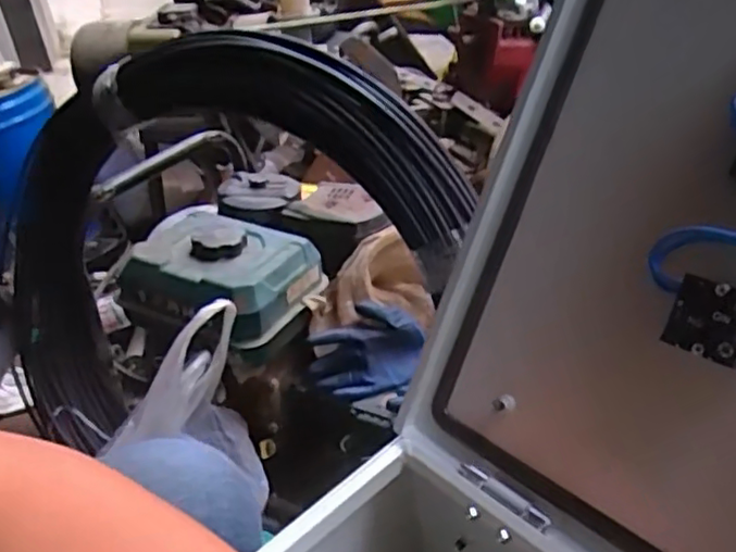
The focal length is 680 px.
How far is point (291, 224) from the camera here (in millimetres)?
1013

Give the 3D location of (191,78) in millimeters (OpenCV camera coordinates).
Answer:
(-175, -196, 676)

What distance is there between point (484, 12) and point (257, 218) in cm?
53.5

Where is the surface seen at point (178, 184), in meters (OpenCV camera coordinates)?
(-0.403, -0.196, 1.452)

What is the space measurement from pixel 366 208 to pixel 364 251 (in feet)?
0.283

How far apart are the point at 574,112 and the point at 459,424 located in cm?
18.4

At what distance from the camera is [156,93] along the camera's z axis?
717mm

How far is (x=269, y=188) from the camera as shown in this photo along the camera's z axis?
3.535 feet

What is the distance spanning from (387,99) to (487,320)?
269 mm

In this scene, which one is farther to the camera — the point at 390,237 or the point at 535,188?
the point at 390,237

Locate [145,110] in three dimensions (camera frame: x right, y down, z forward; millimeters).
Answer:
(-245, -182, 749)

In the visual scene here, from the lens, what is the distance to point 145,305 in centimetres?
90.2

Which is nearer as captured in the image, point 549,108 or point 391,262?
point 549,108

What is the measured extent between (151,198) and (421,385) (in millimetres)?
1195

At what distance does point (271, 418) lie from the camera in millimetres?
942

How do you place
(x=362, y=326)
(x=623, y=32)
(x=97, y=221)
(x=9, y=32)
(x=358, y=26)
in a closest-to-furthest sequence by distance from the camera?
(x=623, y=32), (x=362, y=326), (x=97, y=221), (x=358, y=26), (x=9, y=32)

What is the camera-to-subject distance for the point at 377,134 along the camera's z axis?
0.604 metres

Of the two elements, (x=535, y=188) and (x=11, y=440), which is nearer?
(x=11, y=440)

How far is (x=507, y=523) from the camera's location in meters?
0.340

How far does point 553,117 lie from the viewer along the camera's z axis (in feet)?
1.213

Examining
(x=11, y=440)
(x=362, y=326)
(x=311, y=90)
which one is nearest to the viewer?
(x=11, y=440)

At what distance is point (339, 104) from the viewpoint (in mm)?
604

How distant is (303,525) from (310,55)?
1.408ft
